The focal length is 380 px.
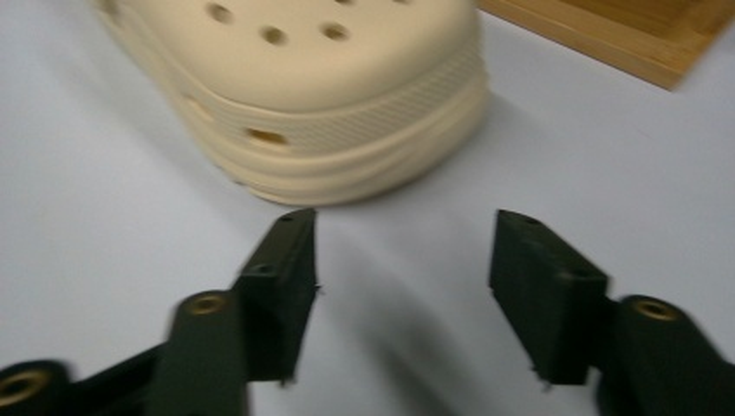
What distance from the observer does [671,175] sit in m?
0.155

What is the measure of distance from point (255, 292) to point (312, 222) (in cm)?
2.8

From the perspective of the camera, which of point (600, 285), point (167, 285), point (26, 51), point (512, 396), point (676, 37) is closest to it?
point (600, 285)

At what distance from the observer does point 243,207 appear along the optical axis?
16.3cm

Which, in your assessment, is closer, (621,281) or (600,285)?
(600,285)

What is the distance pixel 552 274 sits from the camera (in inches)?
2.86

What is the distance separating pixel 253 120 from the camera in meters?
0.127

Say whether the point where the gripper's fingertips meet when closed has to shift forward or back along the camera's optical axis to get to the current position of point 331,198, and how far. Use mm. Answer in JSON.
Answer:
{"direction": "forward", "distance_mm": 29}

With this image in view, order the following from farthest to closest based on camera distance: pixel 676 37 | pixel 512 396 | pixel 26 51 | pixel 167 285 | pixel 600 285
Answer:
pixel 26 51 → pixel 676 37 → pixel 167 285 → pixel 512 396 → pixel 600 285

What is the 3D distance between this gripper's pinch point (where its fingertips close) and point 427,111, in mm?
46

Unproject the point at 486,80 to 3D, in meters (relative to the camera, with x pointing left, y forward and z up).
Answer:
(-0.048, 0.150, 0.051)

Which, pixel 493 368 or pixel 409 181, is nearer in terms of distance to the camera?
pixel 493 368

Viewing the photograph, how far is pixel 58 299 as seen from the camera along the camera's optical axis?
0.147m

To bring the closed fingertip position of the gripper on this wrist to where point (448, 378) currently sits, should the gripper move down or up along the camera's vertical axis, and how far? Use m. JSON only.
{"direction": "down", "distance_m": 0.049}

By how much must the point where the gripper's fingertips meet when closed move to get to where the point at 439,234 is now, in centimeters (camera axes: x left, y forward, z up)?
(-2.0, 3.7, -0.4)

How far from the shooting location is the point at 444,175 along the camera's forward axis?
0.164m

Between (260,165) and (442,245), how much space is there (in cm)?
7.5

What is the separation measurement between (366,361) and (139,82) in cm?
19.7

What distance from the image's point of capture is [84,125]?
0.646 ft

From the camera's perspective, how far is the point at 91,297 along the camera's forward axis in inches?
5.75

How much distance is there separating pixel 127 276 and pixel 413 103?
0.130 metres

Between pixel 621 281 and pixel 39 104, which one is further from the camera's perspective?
pixel 39 104

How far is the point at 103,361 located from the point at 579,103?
226 mm

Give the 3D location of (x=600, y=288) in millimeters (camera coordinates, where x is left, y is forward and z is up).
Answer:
(-43, 68, -15)

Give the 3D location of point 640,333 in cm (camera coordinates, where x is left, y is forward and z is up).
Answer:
(-4.4, 6.0, -2.0)

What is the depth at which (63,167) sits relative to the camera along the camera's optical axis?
0.601 ft

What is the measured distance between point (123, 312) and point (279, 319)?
10.5 centimetres
